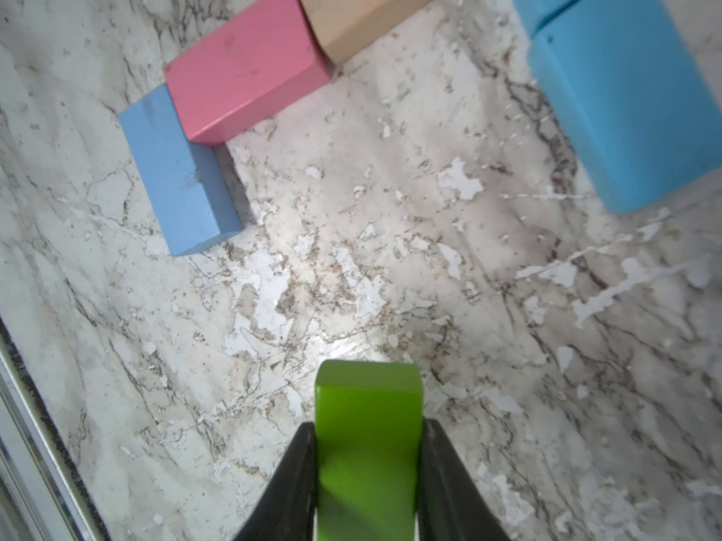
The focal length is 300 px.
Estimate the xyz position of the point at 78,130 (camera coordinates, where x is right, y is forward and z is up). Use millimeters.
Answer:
(-143, 153, 66)

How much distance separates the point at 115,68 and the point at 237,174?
7.8 centimetres

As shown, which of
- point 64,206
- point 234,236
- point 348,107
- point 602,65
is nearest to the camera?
point 602,65

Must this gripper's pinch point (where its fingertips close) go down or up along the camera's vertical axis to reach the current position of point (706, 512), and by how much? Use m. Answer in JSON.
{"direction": "down", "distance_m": 0.032}

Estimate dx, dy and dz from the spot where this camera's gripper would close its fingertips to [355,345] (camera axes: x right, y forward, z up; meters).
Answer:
(-0.003, 0.038, 0.020)

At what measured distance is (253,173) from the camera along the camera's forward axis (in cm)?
13.3

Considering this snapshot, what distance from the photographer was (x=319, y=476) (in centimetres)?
8.5

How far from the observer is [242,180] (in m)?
0.14

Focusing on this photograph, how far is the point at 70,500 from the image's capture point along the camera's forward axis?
195mm

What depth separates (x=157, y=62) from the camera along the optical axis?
137 mm

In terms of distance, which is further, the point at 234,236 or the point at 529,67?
the point at 234,236

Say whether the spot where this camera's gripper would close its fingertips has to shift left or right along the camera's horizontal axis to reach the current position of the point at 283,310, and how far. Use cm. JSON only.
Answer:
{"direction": "left", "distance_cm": 3.6}

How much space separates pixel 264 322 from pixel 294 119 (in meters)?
0.09

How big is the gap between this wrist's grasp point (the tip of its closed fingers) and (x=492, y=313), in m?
0.07

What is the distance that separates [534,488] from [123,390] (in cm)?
21.2

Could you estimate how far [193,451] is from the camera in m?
0.17

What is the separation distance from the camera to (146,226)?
0.497ft

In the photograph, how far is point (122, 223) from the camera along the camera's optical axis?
0.508 ft

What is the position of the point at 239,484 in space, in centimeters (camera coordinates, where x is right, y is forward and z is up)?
(-6.4, 16.1, -10.6)

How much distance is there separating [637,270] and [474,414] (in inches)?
2.99

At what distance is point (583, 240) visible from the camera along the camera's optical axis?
4.18 inches

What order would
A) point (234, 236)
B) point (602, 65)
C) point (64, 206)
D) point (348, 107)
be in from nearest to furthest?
point (602, 65), point (348, 107), point (234, 236), point (64, 206)

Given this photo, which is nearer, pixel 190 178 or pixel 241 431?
pixel 190 178

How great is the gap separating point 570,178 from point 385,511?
115 mm

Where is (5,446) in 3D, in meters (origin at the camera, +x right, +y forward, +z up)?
(-0.236, 0.201, -0.109)

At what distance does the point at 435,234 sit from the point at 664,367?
9.0 centimetres
